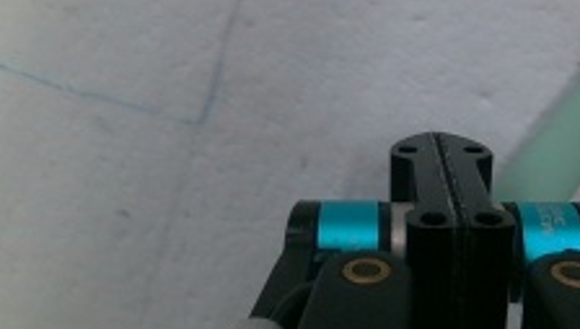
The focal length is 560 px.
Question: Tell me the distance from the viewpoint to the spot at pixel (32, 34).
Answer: 0.122 m

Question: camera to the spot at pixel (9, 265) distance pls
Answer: 0.124 m

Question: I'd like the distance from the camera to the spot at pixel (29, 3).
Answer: 0.122 m

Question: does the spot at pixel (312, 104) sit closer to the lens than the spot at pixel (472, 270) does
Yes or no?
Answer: no

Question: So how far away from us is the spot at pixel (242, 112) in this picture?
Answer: 0.117 m

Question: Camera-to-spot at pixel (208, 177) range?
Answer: 0.118 m

